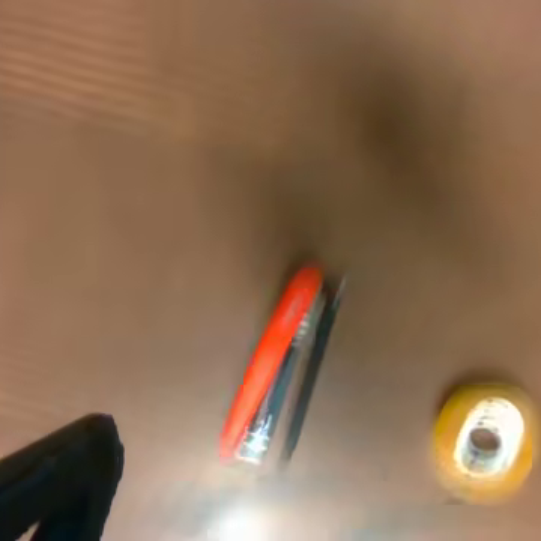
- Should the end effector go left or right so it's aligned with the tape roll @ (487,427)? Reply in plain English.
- In the photo, the tape roll @ (487,427) is found to the right of the gripper.
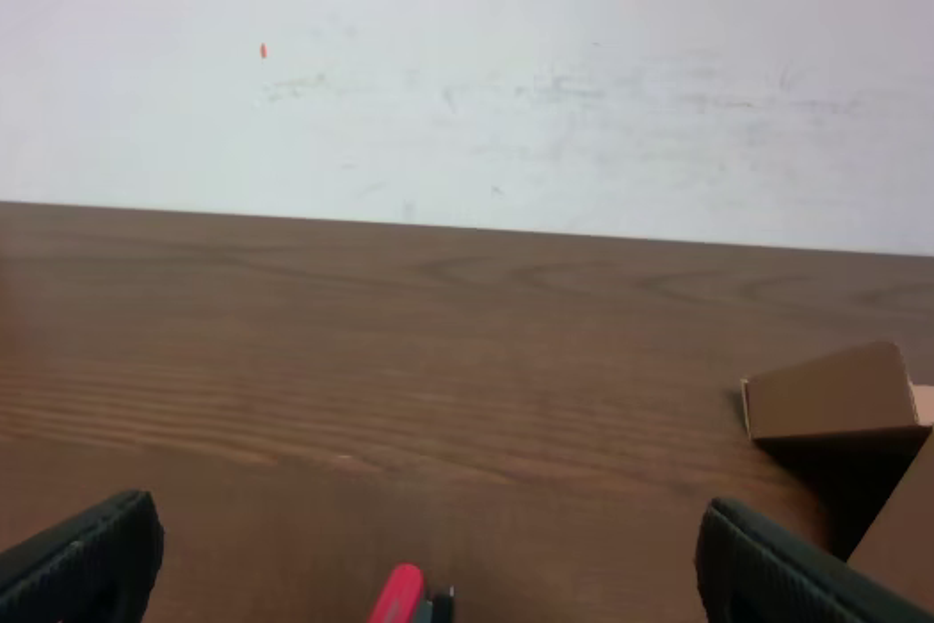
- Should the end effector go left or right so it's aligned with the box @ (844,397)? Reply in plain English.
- In the photo, the box is found to the right of the gripper.
